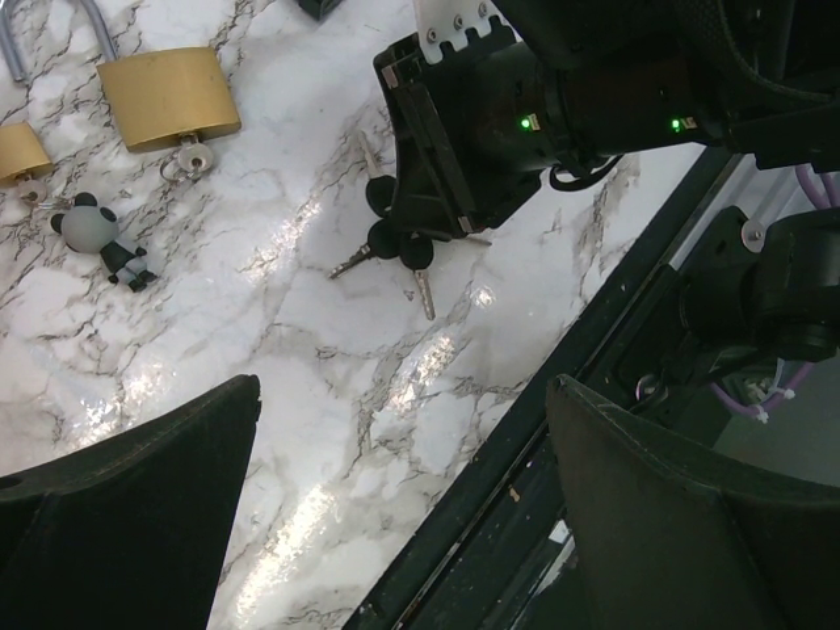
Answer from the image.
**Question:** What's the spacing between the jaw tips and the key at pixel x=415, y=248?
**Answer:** 0.21 metres

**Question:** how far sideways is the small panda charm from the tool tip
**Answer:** Left: 0.17 metres

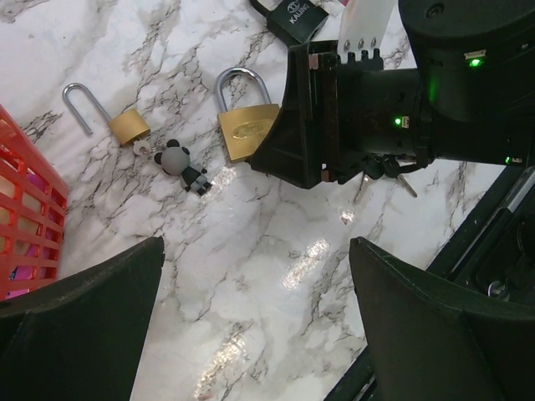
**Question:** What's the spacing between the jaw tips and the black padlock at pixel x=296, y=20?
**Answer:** 0.30 metres

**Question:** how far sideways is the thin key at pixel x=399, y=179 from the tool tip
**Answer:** Right: 0.16 metres

